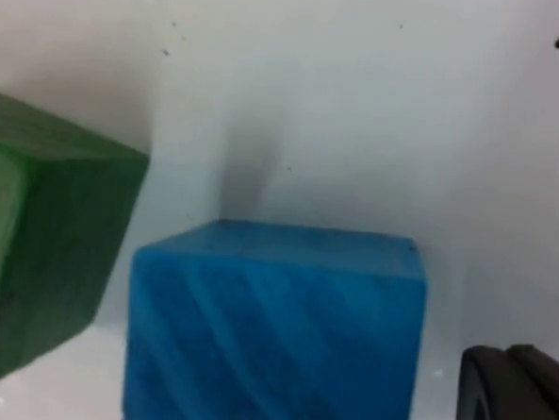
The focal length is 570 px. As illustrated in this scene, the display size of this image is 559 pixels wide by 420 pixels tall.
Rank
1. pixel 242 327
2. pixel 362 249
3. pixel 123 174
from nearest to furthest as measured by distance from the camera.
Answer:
pixel 242 327 → pixel 362 249 → pixel 123 174

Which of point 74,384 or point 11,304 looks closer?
point 11,304

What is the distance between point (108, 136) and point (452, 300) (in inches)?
3.87

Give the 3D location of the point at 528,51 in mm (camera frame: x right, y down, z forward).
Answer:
(57, -36, 134)

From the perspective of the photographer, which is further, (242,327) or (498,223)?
(498,223)

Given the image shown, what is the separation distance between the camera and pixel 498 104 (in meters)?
0.136

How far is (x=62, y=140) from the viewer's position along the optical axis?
12.9 cm

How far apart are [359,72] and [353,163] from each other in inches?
0.87

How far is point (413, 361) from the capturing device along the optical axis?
92mm

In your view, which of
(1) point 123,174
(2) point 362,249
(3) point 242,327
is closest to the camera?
(3) point 242,327

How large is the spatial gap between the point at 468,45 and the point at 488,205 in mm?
38

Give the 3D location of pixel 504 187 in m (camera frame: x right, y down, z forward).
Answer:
(0.053, -0.005, 0.137)

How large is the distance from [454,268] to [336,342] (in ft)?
0.193

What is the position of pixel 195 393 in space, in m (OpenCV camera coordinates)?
(-0.015, 0.032, 0.099)

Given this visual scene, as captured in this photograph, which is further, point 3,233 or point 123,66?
point 123,66

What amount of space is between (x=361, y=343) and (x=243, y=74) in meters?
0.080

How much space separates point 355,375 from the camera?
0.093 metres

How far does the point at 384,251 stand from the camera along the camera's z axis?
11.9 centimetres

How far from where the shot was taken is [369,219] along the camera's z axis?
0.144m

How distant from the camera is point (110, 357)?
16.0 cm

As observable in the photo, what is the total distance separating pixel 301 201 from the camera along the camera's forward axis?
146mm

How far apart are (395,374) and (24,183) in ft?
0.240

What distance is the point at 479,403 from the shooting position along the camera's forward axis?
4.06 inches
